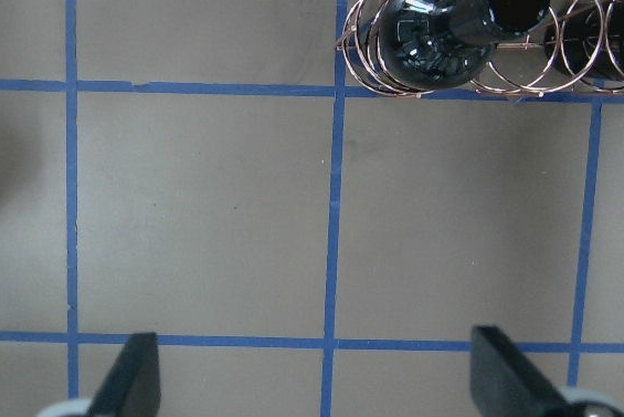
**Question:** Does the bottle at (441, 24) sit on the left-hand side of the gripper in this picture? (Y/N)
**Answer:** N

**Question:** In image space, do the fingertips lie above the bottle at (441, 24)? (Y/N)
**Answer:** N.

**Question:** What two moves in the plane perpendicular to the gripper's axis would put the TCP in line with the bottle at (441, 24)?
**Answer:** Move the gripper 7.8 cm to the right and 11.6 cm up.

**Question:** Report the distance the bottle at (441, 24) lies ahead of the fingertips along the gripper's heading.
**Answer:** I'd say 12.5 cm.

